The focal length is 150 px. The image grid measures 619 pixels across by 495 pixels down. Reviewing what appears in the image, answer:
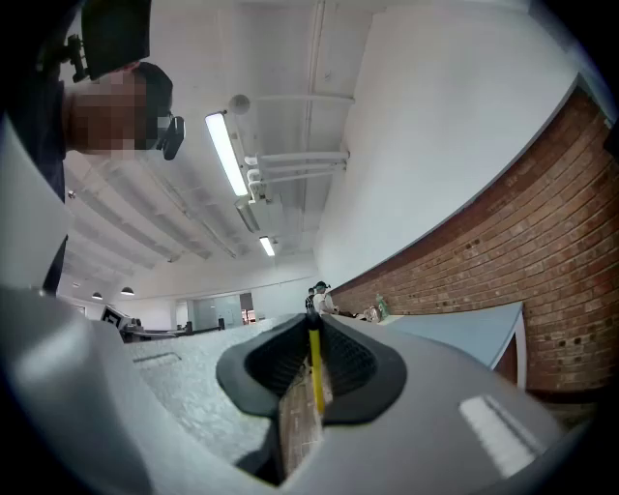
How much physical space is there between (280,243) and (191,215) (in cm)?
245.5

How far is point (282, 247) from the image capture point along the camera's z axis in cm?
463.3

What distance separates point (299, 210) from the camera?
3183 mm

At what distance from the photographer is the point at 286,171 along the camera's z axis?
1.76 m

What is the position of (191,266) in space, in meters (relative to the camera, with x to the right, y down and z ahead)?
(-4.517, 0.888, 4.545)

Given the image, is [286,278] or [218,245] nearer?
[218,245]

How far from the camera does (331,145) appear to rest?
72.63 inches

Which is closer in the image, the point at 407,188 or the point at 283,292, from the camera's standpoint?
the point at 407,188

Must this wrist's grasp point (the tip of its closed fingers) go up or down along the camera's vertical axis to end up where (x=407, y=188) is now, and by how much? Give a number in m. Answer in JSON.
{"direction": "up", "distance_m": 0.470}

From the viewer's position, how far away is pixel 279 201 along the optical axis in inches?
86.75

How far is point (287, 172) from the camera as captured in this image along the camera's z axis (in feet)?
5.85

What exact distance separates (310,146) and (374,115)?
991 millimetres

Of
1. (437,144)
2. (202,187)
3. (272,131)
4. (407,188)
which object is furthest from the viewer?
(202,187)

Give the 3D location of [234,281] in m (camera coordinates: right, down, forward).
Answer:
(-2.671, 1.332, 4.557)

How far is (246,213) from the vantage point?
2264 millimetres

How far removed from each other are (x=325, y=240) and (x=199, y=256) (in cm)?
471.8

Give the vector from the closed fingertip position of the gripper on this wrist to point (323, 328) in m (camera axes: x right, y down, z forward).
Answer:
(0.014, 0.009, -0.008)

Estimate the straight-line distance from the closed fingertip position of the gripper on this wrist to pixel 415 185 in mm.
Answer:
1185

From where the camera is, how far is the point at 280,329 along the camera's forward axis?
3.25 inches

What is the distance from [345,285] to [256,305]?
3100 millimetres

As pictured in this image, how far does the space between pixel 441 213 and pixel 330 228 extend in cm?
229.7

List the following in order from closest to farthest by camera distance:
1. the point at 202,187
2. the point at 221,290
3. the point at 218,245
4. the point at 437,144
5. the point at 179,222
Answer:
the point at 437,144 → the point at 202,187 → the point at 179,222 → the point at 218,245 → the point at 221,290

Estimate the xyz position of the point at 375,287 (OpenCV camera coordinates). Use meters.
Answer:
(0.868, 0.631, 1.924)

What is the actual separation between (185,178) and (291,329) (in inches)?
116.80

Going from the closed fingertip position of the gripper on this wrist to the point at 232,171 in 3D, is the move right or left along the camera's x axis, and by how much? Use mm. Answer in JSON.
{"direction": "left", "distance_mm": 1024}

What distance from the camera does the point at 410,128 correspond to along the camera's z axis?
0.77m

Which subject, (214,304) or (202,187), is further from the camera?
(214,304)
